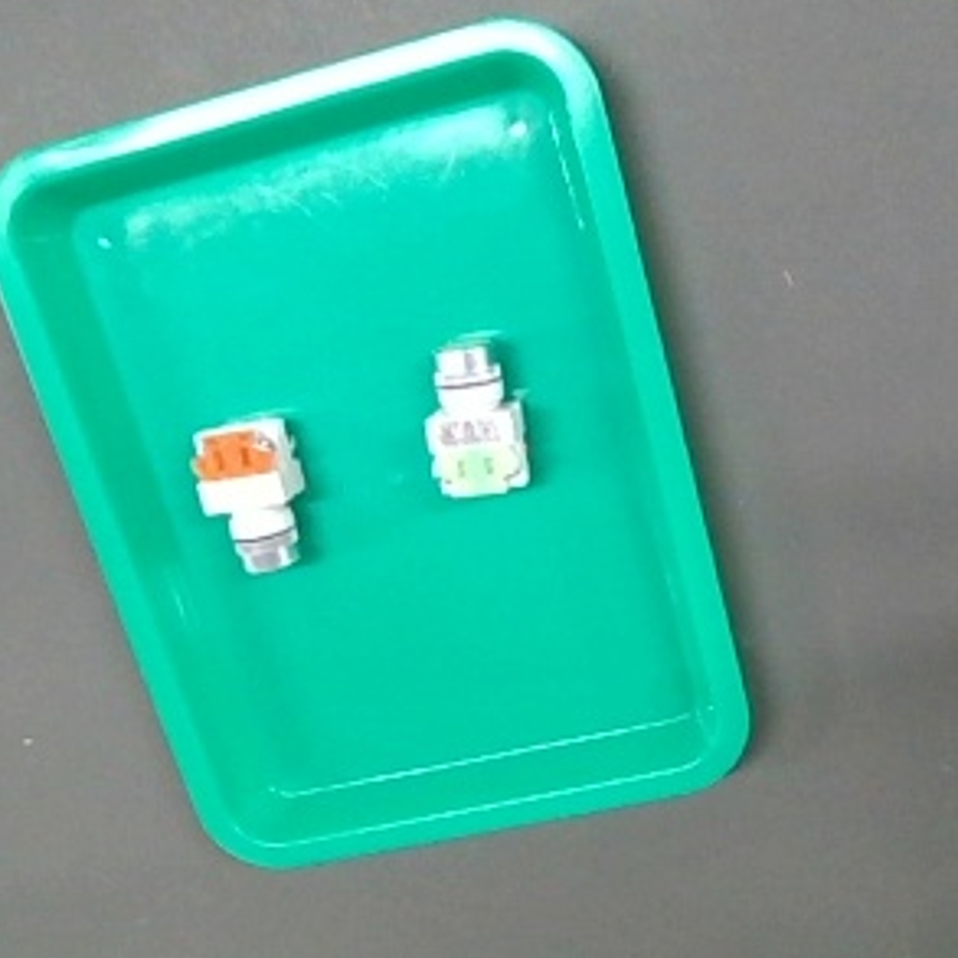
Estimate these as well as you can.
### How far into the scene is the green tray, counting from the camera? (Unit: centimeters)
~58.7 centimetres.

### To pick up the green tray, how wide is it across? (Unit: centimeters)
~26.1 centimetres.

